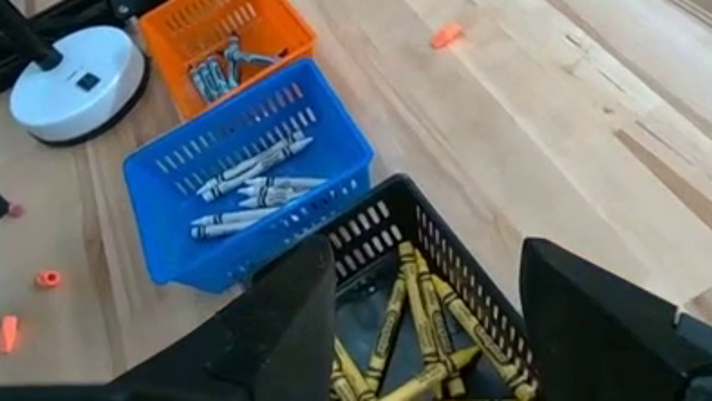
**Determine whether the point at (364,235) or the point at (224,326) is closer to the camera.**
The point at (224,326)

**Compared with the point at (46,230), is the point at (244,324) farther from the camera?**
No

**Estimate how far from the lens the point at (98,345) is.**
413 millimeters

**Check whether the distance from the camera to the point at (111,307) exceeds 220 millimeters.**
Yes

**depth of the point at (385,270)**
375 millimeters

